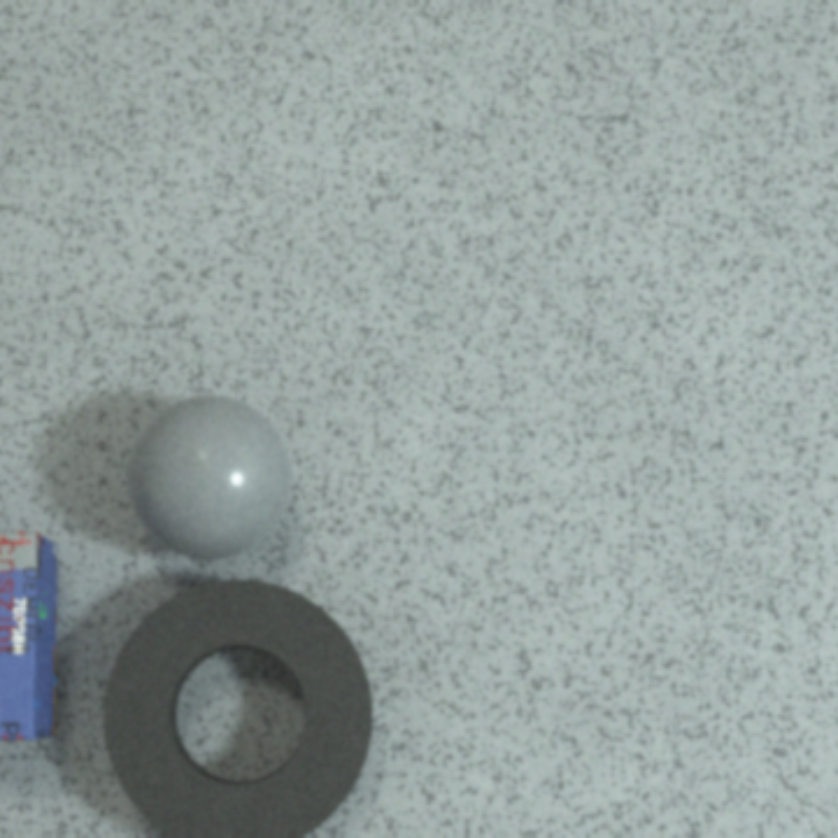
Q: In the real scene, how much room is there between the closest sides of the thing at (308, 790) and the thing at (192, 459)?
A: approx. 5 mm
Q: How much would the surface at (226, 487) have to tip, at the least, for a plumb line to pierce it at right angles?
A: approx. 23°
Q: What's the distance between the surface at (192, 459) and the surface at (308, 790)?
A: approx. 81 mm
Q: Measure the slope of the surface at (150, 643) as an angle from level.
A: approx. 0°
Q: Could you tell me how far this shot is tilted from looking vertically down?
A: approx. 13°
